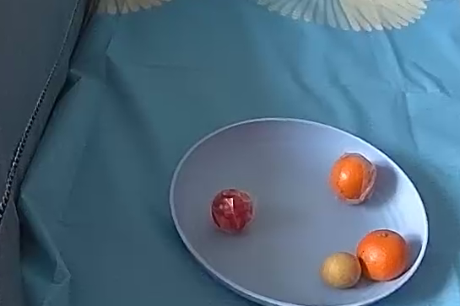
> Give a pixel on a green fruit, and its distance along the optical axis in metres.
This photo doesn't show any green fruit.
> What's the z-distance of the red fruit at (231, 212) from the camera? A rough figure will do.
It's 0.46m away.
